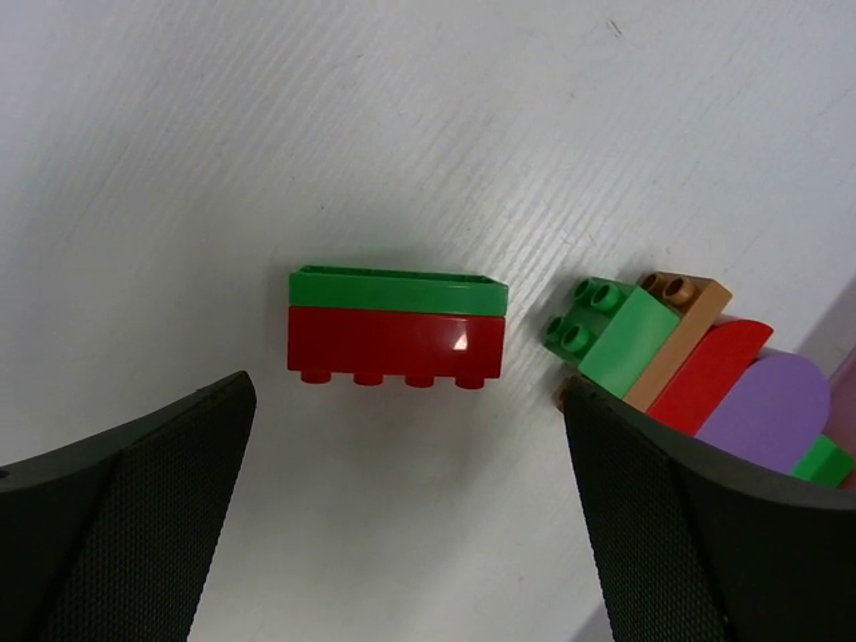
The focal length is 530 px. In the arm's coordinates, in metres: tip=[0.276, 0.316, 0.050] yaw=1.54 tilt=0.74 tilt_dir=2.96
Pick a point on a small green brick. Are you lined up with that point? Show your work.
Small green brick: pixel (824, 464)
Spot straight below the gripper: (403, 380)
Offset right in the image ≈ 0.145 m
Offset up in the image ≈ -0.034 m
Image right, in the arm's axes = (cos(yaw), sin(yaw)) = (cos(1.54), sin(1.54)) = (0.031, 1.000)
Image up, in the arm's axes = (-sin(yaw), cos(yaw)) = (-1.000, 0.031)
Move = offset right × image right + offset up × image up = 0.145 × (0.031, 1.000) + (-0.034) × (-1.000, 0.031) = (0.038, 0.144) m
Target = tip + move = (0.276, 0.316) + (0.038, 0.144) = (0.314, 0.460) m
Distance to move = √(0.038² + 0.144²) = 0.149 m
Lined up (within 0.02 m)? 0.149 ≥ 0.02, so no
